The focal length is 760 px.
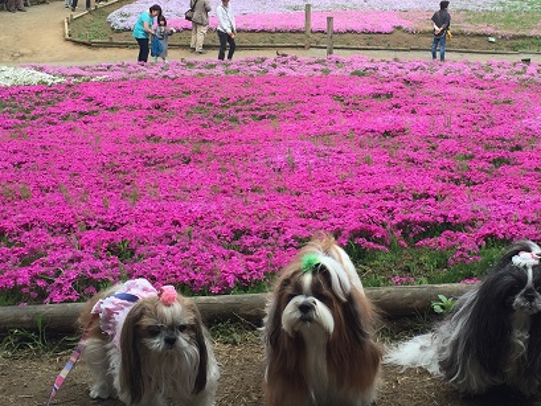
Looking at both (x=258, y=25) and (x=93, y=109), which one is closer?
(x=93, y=109)

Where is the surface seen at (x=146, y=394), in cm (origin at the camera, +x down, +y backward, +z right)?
(128, -523, -83)

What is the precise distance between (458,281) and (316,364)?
2.96 m

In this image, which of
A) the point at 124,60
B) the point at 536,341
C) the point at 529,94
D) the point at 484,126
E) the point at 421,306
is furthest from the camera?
the point at 124,60

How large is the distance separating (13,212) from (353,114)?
6775 mm

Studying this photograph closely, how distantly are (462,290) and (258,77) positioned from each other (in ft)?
38.4

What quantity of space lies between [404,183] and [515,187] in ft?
4.79

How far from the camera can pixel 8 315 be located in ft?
22.8

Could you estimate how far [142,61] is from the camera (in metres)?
21.0

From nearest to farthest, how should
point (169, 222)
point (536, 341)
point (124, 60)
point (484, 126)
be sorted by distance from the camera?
point (536, 341)
point (169, 222)
point (484, 126)
point (124, 60)

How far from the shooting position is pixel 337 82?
16898 millimetres

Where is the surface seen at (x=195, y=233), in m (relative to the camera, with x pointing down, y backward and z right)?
(0.34, -8.62, -0.84)

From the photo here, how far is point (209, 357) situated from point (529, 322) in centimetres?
219

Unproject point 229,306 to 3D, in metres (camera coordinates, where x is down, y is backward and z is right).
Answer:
(0.92, -6.91, -0.36)

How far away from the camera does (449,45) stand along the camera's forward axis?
2653 centimetres

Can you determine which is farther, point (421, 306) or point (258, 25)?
point (258, 25)

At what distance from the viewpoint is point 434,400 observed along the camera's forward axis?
5624 mm

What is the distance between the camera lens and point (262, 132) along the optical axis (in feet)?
42.2

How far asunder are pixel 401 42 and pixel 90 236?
20233 mm

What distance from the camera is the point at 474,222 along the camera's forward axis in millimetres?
8656

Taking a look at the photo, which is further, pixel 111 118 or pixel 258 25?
pixel 258 25

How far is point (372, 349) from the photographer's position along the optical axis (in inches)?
203

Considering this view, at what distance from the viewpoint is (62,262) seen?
26.5 feet
